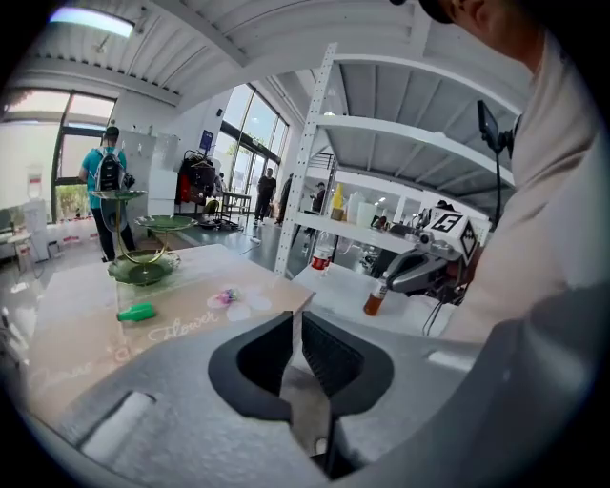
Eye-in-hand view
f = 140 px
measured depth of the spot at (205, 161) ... 2.368 m
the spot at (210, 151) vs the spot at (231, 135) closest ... the spot at (210, 151)
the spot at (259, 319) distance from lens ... 0.341 m
